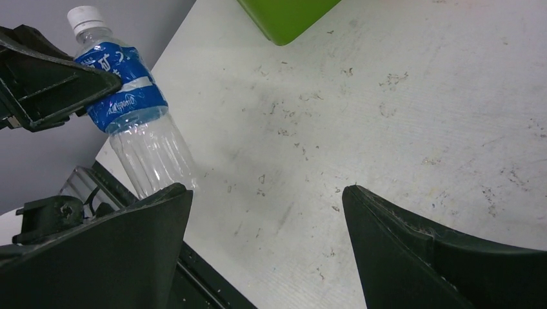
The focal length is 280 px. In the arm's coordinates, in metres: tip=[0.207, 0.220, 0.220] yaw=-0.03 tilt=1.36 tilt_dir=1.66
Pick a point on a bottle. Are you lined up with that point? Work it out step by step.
Bottle: at (129, 115)
Going straight down, the gripper lands at: (360, 242)
Error right in the image ≈ -0.148 m
Error up in the image ≈ 0.097 m
Image right, in the arm's axes = (cos(yaw), sin(yaw)) = (cos(-0.03), sin(-0.03)) = (1.000, -0.030)
Image up, in the arm's axes = (-sin(yaw), cos(yaw)) = (0.030, 1.000)
Move = error right × image right + error up × image up = -0.148 × (1.000, -0.030) + 0.097 × (0.030, 1.000) = (-0.145, 0.101) m
Target = tip + move = (0.207, 0.220) + (-0.145, 0.101) = (0.062, 0.321) m
Length of the move = √((-0.145)² + 0.101²) = 0.177 m
Lined up (within 0.02 m)? 0.177 ≥ 0.02, so no
